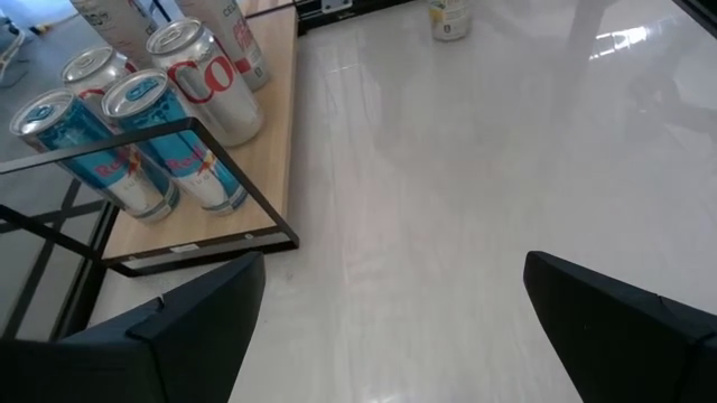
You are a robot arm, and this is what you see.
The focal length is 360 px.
[request] Find the depth of the silver-and-blue canned beverage at (56, 124). Report lengths in millimetres.
[reply] 277mm.
[request] hmm, the silver-and-blue canned beverage at (56, 124)... left of my hand or right?
[reply] Left.
[request] Measure how far the silver-and-blue canned beverage at (56, 124) sits above or below the gripper's centerline in the wrist view. Report lengths in millimetres.
[reply] 19mm up.
